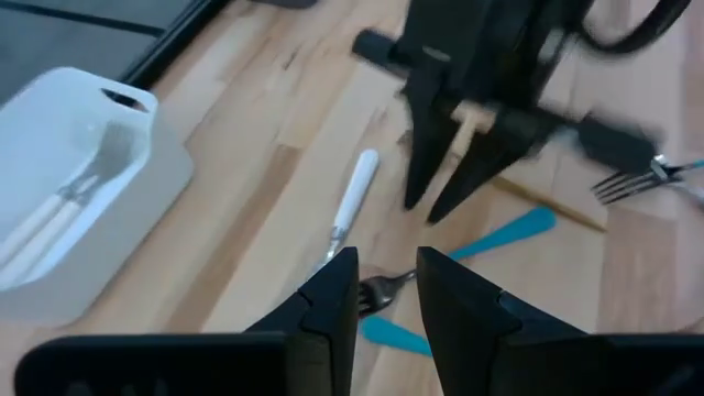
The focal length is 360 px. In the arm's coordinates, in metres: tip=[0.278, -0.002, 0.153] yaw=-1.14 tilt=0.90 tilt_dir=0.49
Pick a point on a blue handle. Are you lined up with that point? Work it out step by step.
Blue handle: pixel (397, 337)
Going straight down, the gripper lands at: (389, 350)
Offset right in the picture ~ 0.006 m
Offset up in the picture ~ 0.008 m
Picture right, in the arm's axes = (cos(yaw), sin(yaw)) = (cos(-1.14), sin(-1.14)) = (0.418, -0.909)
Picture up, in the arm's axes = (-sin(yaw), cos(yaw)) = (0.909, 0.418)
Move = offset right * picture right + offset up * picture up = 0.006 * (0.418, -0.909) + 0.008 * (0.909, 0.418) = (0.010, -0.002) m
New position = tip + move = (0.278, -0.002) + (0.010, -0.002) = (0.288, -0.004) m
Distance to move = sqrt(0.010**2 + (-0.002)**2) = 0.010 m
Lined up (within 0.02 m)? 0.010 < 0.02, so yes
